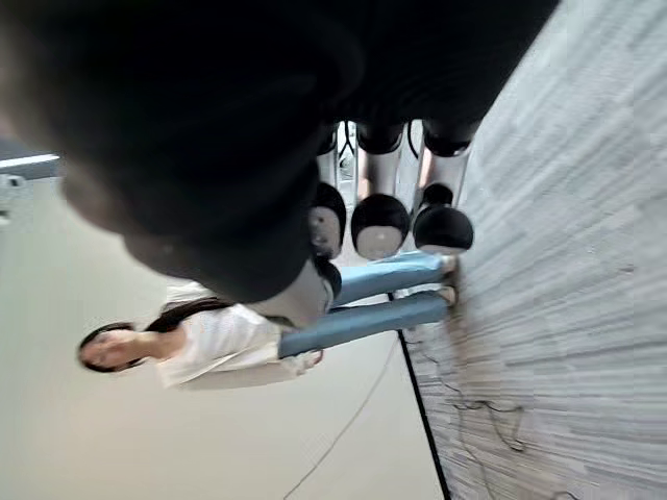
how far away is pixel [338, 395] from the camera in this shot 1.98 meters
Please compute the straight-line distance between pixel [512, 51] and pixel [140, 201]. 0.08 meters
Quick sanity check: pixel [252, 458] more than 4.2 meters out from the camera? nope
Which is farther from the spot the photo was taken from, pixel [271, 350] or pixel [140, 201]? pixel [271, 350]
